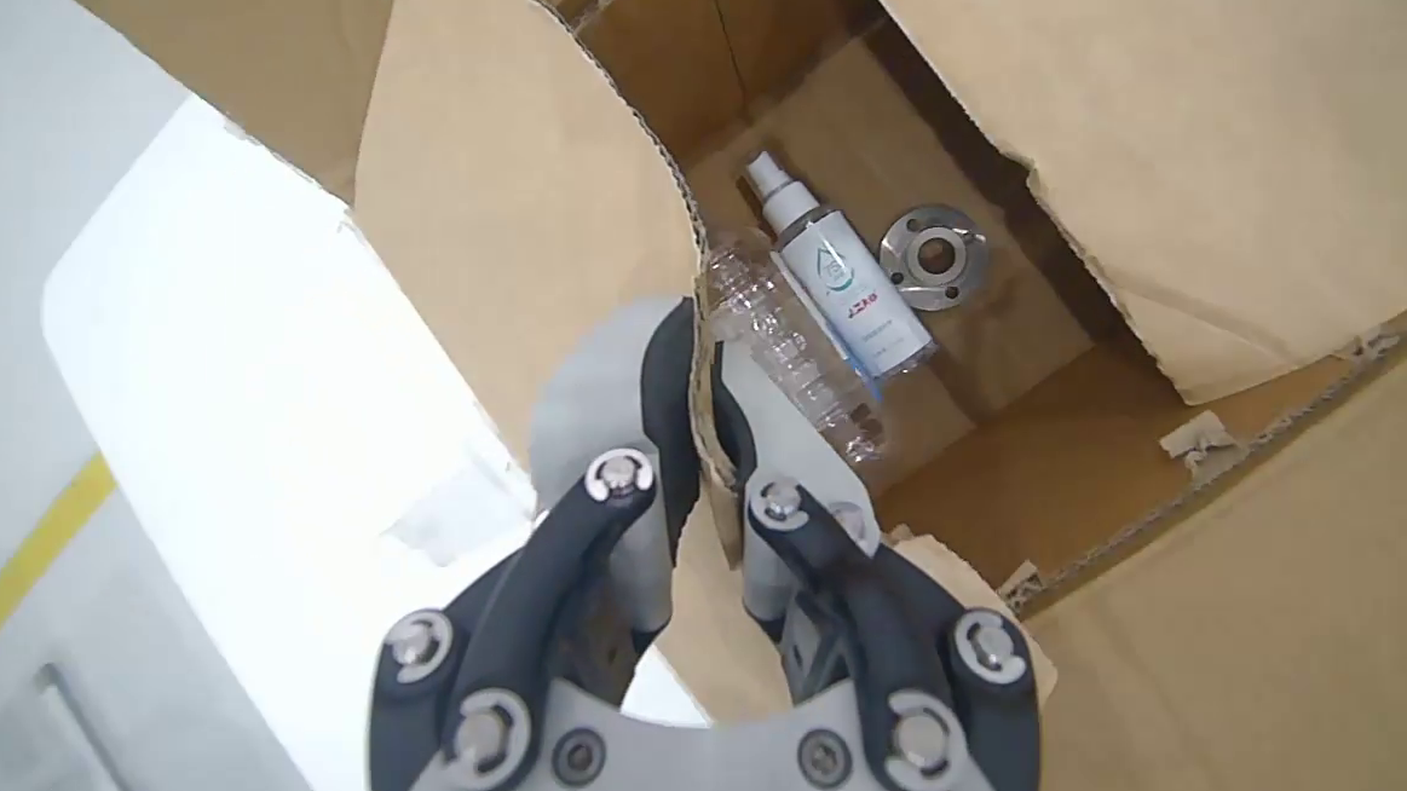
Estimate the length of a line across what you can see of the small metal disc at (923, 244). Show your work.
Actual size ~ 5.3 cm
Endpoints: (899, 217), (970, 294)
Apparent size = sqrt((970 - 899)**2 + (294 - 217)**2) = 105 px
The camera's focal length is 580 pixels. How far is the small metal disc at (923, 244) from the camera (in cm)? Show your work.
Distance = focal length * actual size / apparent size = 580 * 5.3 / 105 = 29.3 cm
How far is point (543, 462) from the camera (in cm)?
10.1
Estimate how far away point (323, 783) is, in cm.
41.6
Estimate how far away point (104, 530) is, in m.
1.20
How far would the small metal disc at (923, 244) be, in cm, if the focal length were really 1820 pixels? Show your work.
Distance = focal length * actual size / apparent size = 1820 * 5.3 / 105 = 91.9 cm
